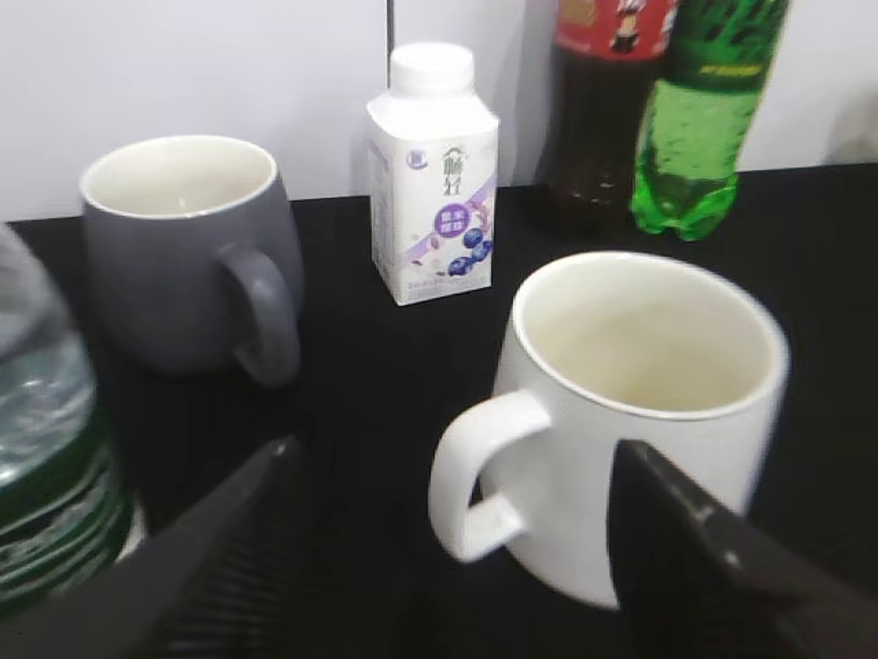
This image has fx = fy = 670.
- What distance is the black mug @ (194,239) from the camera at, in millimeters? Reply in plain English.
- Looking through the camera, the black mug @ (194,239) is about 259 millimeters away.
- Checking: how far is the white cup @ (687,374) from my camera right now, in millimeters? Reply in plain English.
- Seen from the camera, the white cup @ (687,374) lies at a depth of 222 millimeters.
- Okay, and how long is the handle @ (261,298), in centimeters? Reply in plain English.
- Along its longest axis, the handle @ (261,298) measures 5.5 centimeters.
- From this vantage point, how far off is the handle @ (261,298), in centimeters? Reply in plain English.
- From the viewpoint of this photo, the handle @ (261,298) is 25.2 centimeters away.
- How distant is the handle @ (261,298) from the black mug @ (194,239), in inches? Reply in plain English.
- Taking depth into account, the black mug @ (194,239) and the handle @ (261,298) are 1.4 inches apart.
